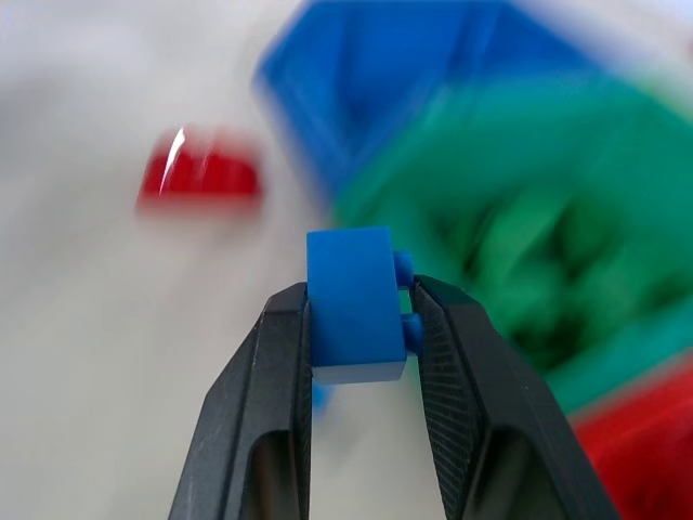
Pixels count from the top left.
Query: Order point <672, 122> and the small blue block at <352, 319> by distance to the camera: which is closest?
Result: the small blue block at <352, 319>
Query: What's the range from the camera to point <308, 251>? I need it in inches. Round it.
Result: roughly 4 inches
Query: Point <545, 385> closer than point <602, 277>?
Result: yes
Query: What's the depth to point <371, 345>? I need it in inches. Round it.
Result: roughly 3 inches
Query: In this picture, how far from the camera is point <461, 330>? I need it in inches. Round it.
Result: roughly 3 inches
